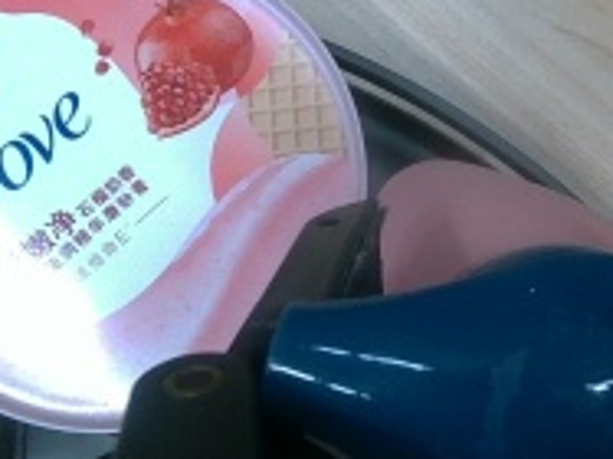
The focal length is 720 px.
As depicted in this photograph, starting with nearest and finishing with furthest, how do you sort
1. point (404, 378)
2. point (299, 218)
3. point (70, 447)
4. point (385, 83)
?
point (404, 378) < point (299, 218) < point (385, 83) < point (70, 447)

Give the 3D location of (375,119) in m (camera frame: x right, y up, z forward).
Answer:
(0.021, 0.032, 0.211)

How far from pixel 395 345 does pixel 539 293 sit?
0.053ft

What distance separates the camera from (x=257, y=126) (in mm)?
145

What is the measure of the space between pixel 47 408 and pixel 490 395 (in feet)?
0.336

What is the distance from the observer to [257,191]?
144 mm

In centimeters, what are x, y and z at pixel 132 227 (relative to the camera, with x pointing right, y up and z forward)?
(-3.2, 0.0, 14.6)

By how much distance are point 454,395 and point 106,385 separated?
0.303 ft

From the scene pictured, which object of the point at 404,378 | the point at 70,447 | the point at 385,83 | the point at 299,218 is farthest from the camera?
the point at 70,447

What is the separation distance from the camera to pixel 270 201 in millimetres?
144

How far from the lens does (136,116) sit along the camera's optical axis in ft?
0.485

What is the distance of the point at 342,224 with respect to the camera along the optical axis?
110mm

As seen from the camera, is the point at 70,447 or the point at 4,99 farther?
the point at 70,447

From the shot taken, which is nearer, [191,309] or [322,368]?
[322,368]

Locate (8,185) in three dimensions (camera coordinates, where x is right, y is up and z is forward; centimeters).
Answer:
(-5.5, 0.8, 15.0)

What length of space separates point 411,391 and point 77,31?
0.112 metres

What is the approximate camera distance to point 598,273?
0.073 metres

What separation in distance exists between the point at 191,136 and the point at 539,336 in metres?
0.094

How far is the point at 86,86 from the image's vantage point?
0.150 metres

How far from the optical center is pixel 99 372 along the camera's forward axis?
0.475 ft

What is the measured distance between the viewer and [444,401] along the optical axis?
0.069 m

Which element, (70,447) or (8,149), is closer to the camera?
(8,149)

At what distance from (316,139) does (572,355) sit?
8.6 cm
